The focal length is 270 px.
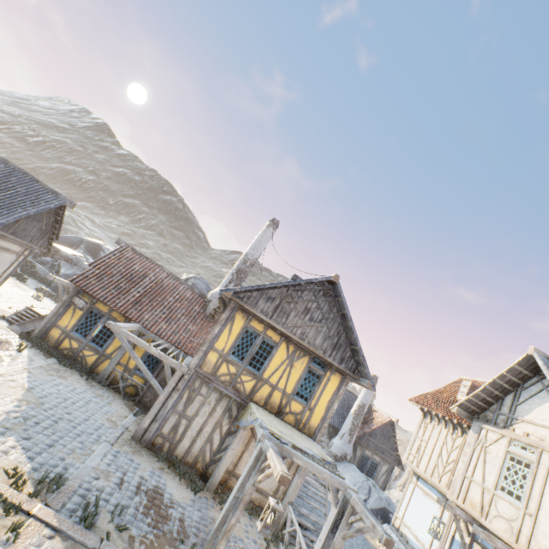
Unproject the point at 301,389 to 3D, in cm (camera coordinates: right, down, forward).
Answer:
(108, 461, 1096)

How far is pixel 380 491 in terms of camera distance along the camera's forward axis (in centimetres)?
1808

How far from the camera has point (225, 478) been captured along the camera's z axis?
9.91 meters

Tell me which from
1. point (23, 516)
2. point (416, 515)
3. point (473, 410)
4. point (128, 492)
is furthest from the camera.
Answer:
point (416, 515)

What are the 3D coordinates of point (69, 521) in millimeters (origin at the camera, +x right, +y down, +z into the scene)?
(-4090, 4948, 5488)

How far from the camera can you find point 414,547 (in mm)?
12125

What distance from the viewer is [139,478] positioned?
26.1 ft

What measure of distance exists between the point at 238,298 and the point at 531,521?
1098 cm

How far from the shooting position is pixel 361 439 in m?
21.5

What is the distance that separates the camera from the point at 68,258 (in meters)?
24.9

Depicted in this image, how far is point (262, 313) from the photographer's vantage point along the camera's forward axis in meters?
10.9

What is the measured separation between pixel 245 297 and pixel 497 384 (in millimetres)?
10342

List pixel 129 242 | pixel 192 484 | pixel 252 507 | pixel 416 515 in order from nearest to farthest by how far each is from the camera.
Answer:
1. pixel 192 484
2. pixel 252 507
3. pixel 416 515
4. pixel 129 242

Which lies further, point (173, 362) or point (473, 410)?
point (473, 410)

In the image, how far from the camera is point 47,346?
1173cm

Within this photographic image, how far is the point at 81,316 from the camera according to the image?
12547 mm

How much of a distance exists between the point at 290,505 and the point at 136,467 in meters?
5.43

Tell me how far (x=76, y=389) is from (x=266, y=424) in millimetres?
7591

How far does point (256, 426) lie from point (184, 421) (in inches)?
123

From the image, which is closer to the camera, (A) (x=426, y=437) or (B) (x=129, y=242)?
(A) (x=426, y=437)

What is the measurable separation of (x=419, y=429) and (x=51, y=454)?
16100 mm

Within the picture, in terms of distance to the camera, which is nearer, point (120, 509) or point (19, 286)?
point (120, 509)

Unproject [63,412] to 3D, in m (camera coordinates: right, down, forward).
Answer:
(-6.70, 4.36, 8.70)
